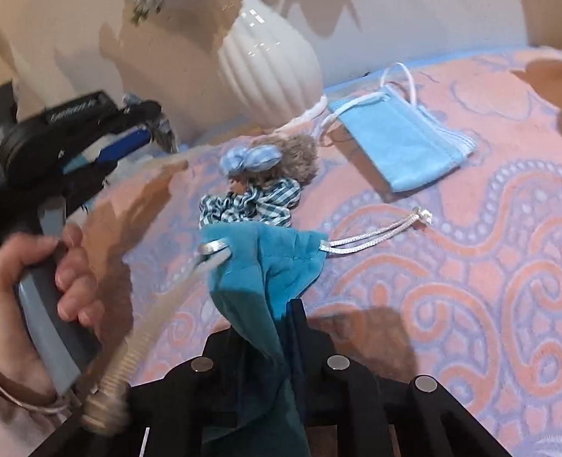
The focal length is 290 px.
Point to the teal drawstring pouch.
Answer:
(261, 278)

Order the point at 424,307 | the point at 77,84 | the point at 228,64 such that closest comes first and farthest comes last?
the point at 424,307 < the point at 228,64 < the point at 77,84

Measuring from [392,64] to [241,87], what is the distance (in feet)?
0.606

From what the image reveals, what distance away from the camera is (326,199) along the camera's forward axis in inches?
6.78

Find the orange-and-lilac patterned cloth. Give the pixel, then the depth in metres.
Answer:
(492, 278), 0.096 metres

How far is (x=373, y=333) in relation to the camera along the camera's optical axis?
0.109 m

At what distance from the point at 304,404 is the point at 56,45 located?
1.746 ft

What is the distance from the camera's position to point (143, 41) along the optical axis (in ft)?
0.926

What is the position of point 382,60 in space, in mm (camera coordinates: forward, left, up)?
(271, -119, 192)

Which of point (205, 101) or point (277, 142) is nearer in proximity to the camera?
point (277, 142)

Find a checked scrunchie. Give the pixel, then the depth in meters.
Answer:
(257,204), 0.171 meters

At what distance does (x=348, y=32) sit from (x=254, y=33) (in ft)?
0.423

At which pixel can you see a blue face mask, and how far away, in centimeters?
(405, 148), 14.5 centimeters

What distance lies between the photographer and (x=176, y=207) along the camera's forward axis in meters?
0.256

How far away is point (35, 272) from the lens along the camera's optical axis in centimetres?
12.1

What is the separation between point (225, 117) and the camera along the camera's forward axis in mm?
373

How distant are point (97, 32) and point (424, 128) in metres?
0.419

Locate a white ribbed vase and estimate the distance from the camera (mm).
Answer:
[271,70], 204 mm

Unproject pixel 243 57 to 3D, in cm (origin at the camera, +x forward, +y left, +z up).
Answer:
(19.9, 2.8, 13.8)

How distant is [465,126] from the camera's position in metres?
0.152

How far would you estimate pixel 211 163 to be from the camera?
27.2cm
